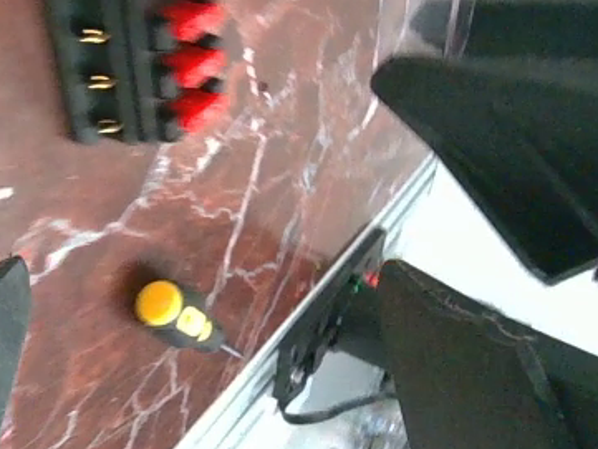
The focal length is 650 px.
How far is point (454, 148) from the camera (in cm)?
18.6
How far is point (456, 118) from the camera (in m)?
0.18
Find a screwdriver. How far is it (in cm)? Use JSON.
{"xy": [166, 310], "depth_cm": 25.2}
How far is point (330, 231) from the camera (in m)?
0.48
